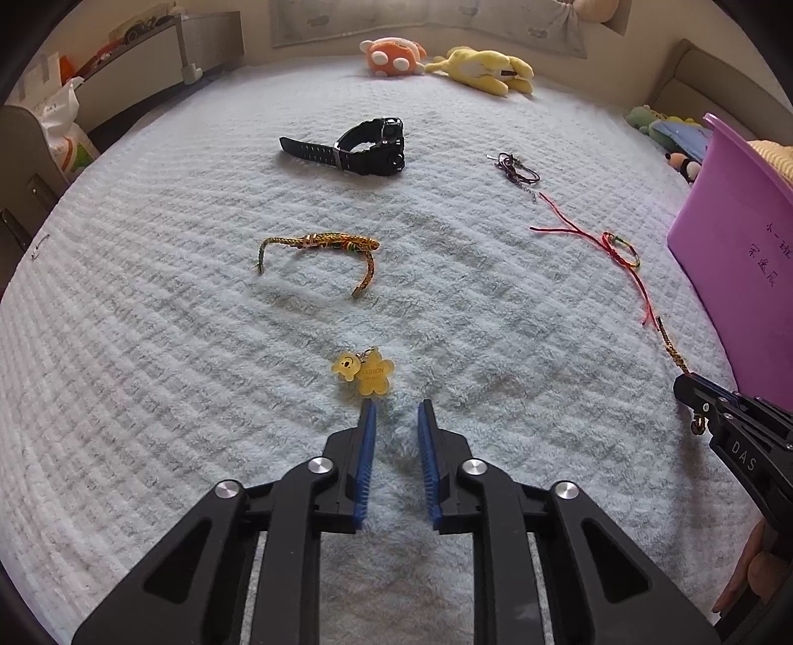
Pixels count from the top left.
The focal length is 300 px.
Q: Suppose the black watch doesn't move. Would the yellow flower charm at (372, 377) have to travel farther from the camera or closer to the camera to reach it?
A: Farther
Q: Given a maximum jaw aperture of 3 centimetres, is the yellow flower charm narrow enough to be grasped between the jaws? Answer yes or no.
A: Yes
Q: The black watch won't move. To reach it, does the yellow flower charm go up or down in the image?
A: Up
